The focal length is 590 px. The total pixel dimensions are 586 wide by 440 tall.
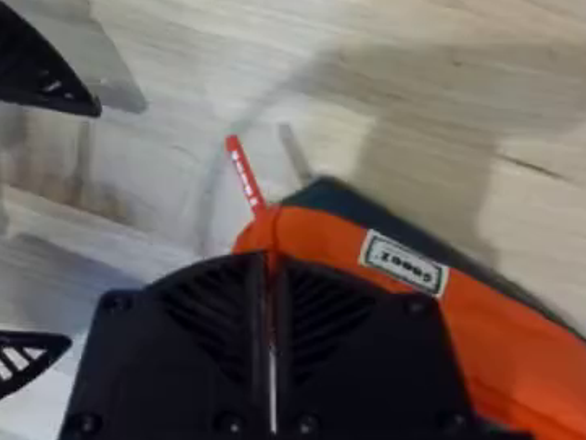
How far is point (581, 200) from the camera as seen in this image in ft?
0.912

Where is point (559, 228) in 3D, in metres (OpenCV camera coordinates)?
(0.123, 0.004, 0.281)

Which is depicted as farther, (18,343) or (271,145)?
(271,145)

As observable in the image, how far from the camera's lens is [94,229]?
30.8 centimetres

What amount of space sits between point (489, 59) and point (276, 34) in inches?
3.88

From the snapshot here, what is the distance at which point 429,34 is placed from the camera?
27.6cm

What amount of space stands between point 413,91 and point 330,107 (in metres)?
0.039

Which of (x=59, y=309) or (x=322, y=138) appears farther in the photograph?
(x=59, y=309)

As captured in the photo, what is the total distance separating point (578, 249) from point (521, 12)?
4.37 inches

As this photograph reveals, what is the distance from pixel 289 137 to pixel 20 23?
12.8cm

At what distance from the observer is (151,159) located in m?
0.300

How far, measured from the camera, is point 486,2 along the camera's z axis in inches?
10.66

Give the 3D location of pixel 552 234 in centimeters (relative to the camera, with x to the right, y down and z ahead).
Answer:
(12.0, 0.7, 28.2)

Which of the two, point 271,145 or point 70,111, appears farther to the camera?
point 271,145

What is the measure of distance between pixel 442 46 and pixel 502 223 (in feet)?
0.285

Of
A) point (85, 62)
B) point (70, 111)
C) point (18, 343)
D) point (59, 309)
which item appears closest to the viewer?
point (18, 343)

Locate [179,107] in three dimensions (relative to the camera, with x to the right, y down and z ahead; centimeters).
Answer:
(-5.7, -5.6, 29.4)

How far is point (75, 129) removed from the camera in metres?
0.302

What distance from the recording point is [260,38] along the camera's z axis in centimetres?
28.5

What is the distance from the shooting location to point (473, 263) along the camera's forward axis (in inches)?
11.34

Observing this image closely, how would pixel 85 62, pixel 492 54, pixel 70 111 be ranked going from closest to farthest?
pixel 70 111 → pixel 492 54 → pixel 85 62

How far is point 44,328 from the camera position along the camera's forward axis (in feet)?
1.049
